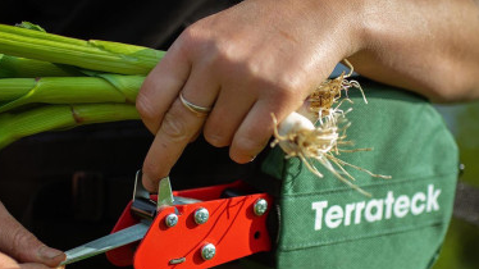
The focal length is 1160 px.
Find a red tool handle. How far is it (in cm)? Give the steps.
Pixel: (197, 233)
Endpoints: (110, 260), (269, 210)
Apparent size = √((269 - 110)² + (260 - 210)²) = 167 px
Real size ≈ 9.7 cm
Distance = focal length × real size / apparent size = 1160 × 9.7 / 167 = 67.4 cm
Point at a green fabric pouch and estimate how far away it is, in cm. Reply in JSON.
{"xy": [355, 224], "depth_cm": 72.8}
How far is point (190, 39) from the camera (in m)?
0.62
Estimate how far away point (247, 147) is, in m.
0.63
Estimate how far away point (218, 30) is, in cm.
62.1
